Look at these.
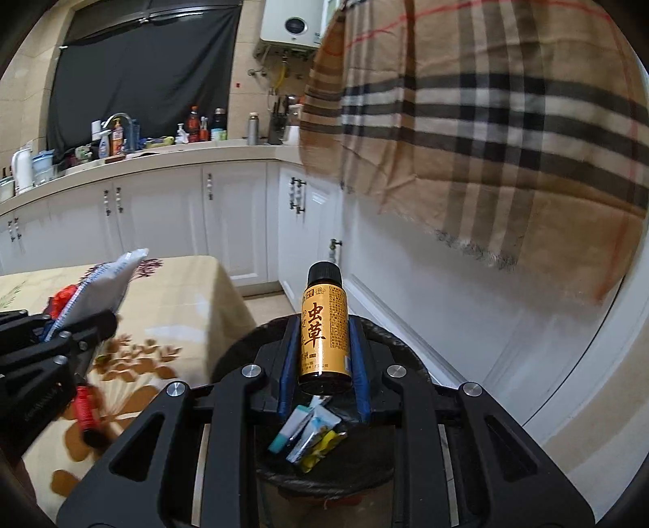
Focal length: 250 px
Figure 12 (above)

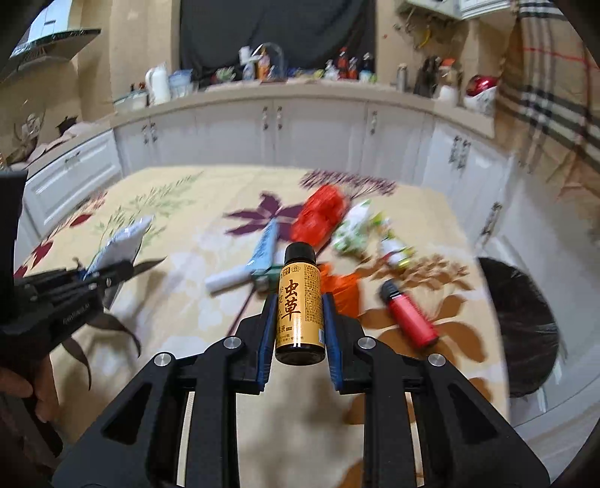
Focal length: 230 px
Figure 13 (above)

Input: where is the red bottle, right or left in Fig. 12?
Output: Left
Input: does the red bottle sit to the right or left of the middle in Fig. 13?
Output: Right
